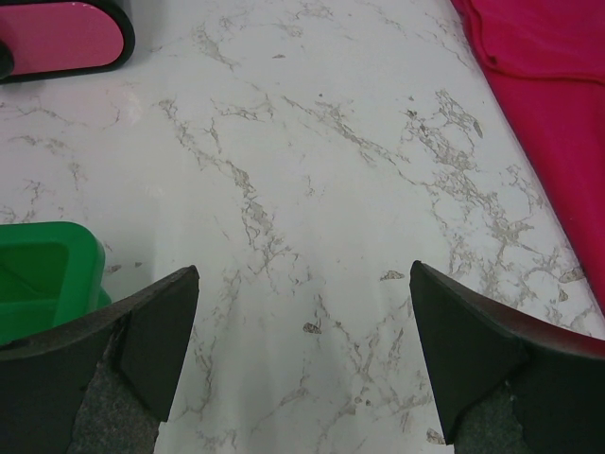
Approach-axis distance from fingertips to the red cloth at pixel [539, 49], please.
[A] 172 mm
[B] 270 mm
B
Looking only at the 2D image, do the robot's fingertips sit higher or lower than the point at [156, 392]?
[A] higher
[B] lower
A
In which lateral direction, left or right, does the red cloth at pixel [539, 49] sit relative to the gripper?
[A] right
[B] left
A
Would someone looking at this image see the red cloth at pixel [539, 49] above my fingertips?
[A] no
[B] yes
B
